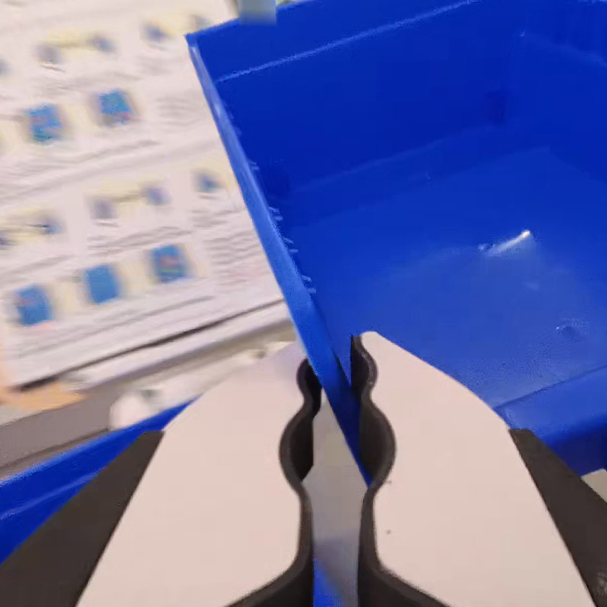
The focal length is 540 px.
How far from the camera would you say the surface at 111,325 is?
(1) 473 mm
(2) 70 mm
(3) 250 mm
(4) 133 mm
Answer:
(1) 473 mm
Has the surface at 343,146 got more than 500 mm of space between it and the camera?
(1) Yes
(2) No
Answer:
(2) No
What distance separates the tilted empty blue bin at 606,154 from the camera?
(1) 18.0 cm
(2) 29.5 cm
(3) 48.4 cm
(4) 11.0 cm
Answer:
(2) 29.5 cm
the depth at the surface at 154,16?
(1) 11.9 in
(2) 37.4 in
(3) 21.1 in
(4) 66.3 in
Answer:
(3) 21.1 in
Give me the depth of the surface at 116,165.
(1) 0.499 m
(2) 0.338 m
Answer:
(1) 0.499 m
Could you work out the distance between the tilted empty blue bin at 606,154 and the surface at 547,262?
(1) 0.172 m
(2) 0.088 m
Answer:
(2) 0.088 m
